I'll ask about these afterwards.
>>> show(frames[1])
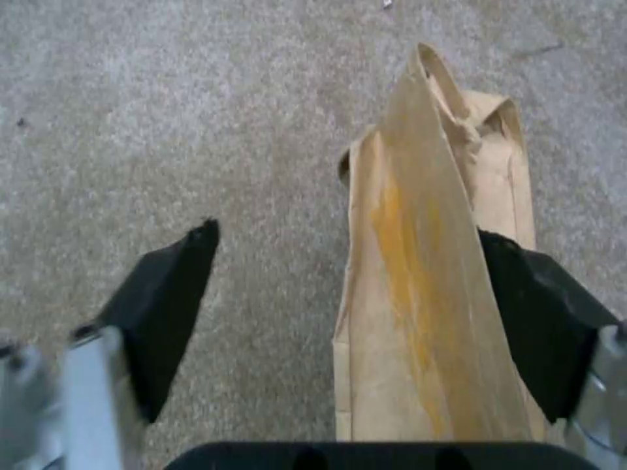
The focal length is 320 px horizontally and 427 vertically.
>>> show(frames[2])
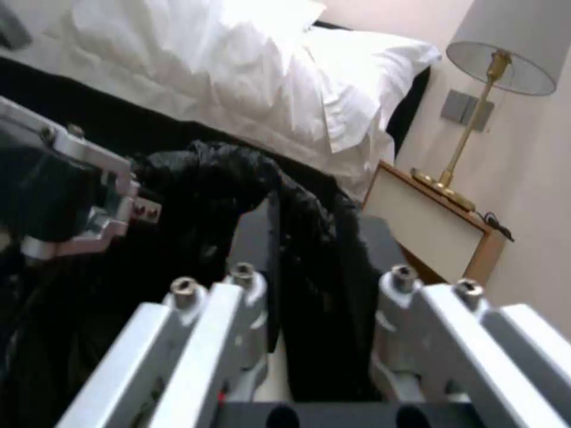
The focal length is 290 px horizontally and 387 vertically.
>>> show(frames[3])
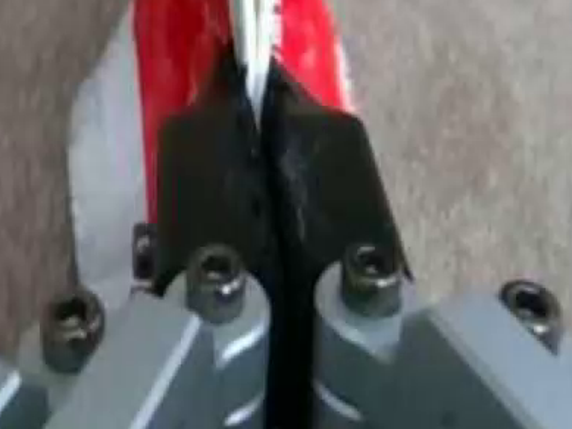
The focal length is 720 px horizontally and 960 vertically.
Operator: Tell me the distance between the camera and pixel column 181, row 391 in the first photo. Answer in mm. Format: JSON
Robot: {"result_mm": 148}
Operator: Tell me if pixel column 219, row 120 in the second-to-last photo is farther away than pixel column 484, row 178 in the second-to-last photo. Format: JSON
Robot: {"result": false}
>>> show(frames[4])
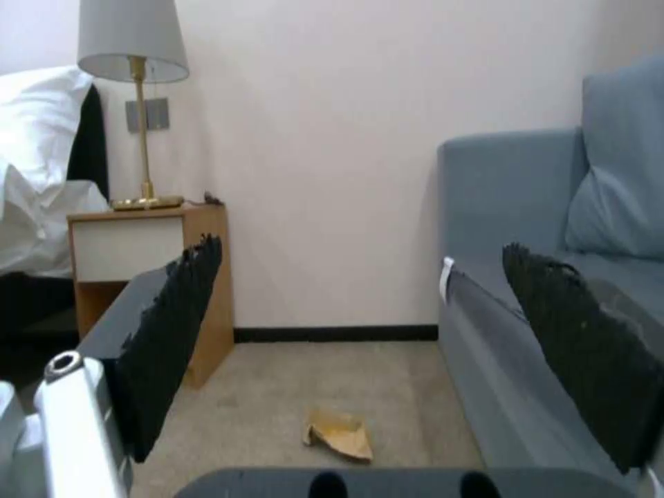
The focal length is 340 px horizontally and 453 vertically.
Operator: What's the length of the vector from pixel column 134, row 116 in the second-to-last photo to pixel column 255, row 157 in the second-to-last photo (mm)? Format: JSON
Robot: {"result_mm": 47}
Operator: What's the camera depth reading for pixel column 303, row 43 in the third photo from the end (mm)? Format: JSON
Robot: {"result_mm": 854}
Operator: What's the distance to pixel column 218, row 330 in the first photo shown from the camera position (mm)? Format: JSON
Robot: {"result_mm": 159}
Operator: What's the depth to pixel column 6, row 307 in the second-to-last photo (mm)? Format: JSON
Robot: {"result_mm": 143}
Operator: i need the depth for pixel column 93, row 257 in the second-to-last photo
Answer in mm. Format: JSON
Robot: {"result_mm": 151}
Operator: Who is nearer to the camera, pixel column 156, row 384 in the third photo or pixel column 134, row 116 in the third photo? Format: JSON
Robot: {"result": "pixel column 156, row 384 in the third photo"}
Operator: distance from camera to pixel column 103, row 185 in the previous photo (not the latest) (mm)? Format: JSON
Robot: {"result_mm": 152}
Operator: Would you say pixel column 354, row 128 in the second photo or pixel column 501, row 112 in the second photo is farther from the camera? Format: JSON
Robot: {"result": "pixel column 501, row 112 in the second photo"}
